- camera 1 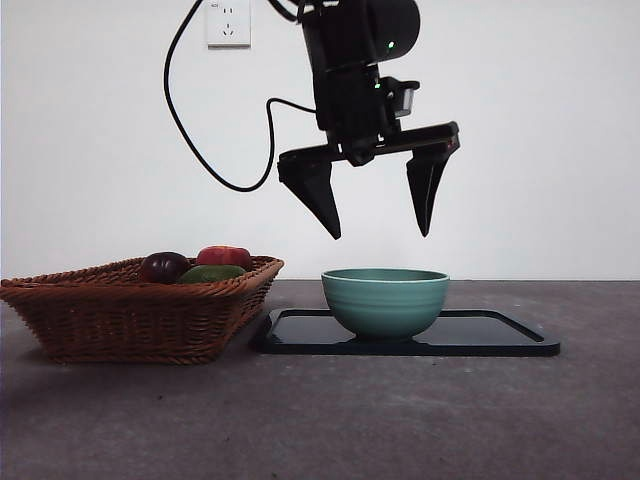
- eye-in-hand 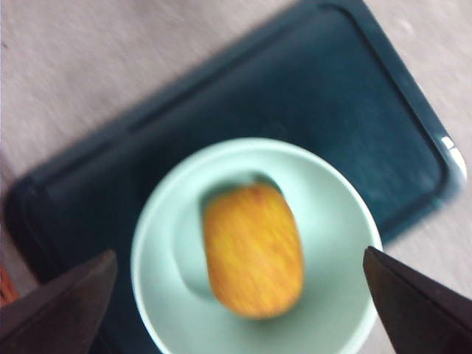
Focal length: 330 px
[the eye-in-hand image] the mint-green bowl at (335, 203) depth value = 184 mm
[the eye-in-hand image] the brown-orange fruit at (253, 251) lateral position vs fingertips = right: 5 mm
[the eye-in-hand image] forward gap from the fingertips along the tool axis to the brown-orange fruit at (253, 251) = 50 mm
